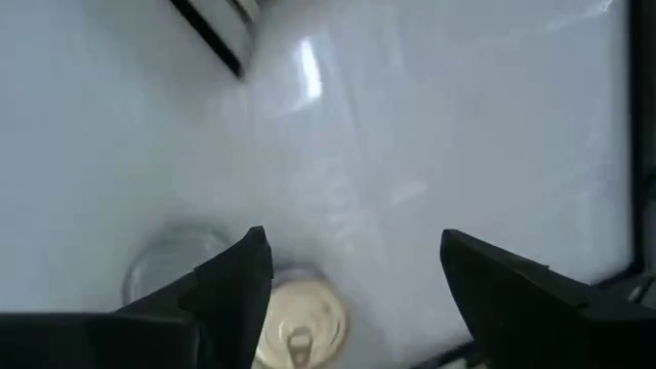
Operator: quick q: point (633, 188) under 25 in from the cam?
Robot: Yes.
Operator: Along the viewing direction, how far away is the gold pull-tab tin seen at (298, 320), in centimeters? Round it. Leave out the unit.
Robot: 26
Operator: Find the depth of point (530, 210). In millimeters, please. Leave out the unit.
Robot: 374
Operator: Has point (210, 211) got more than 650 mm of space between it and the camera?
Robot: No.
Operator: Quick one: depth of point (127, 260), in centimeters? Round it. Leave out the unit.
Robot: 27
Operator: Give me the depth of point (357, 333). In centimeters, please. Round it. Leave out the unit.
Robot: 34
